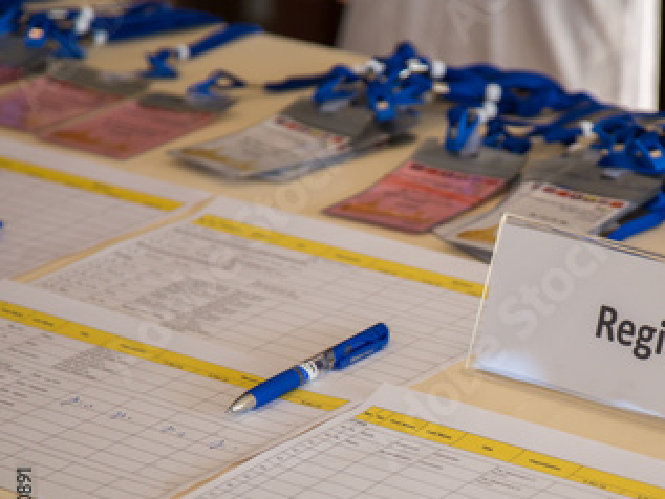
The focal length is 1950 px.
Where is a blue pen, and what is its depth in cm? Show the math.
Pixel: (315, 367)
Edges: (229, 409), (389, 330)
Span in the image = √((389 - 229)² + (409 - 330)²) = 178 px
Actual span ≈ 10.3 cm
Distance from the camera = focal length × actual span / span in the image = 1950 × 10.3 / 178 = 112.8 cm
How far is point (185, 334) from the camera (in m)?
1.165
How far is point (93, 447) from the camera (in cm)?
104.1
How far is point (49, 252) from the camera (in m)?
1.273
